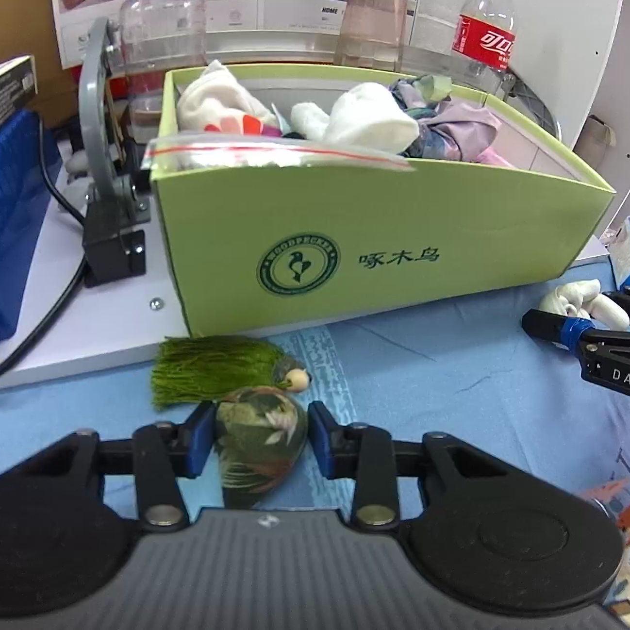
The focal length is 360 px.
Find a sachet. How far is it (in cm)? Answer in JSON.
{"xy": [260, 451], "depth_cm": 12.1}
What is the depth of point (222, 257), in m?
0.138
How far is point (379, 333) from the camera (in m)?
0.201
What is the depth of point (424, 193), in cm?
13.1
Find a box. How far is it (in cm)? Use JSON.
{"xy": [357, 252], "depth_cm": 15.2}
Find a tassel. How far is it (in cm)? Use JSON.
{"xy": [207, 371], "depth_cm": 17.4}
